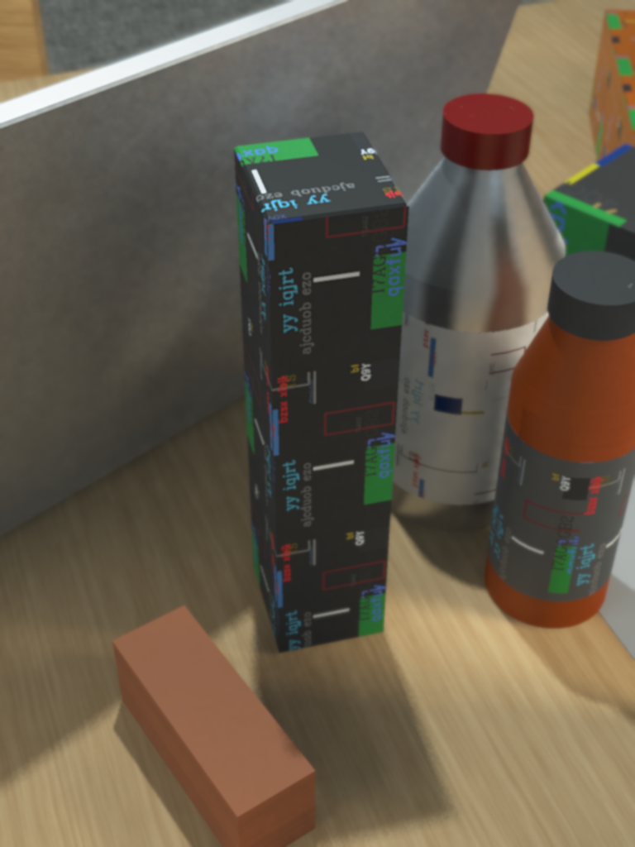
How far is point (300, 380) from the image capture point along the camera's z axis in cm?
35.3

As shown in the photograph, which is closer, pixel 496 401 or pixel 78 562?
pixel 496 401

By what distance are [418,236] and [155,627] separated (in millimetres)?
159

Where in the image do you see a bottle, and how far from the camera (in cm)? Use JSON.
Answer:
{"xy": [567, 449], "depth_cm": 38.4}

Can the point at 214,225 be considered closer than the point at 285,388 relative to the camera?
No

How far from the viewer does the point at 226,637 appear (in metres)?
0.437

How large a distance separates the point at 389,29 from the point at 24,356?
0.169 m

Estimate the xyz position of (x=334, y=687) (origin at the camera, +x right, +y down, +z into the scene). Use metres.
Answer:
(0.006, 0.092, 0.420)

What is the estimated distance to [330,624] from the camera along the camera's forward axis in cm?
42.7

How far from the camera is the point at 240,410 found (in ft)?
1.756

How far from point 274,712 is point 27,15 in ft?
2.603

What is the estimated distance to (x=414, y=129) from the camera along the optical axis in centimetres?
48.1

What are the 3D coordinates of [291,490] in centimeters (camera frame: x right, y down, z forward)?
(-0.8, 2.1, 38.0)

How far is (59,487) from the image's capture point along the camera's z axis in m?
0.480

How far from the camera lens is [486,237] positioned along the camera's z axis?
401 millimetres

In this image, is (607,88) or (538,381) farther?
(607,88)

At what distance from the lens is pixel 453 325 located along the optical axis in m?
0.414

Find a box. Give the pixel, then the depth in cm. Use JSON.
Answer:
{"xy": [321, 378], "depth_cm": 35.4}

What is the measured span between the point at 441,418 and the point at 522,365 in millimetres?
58
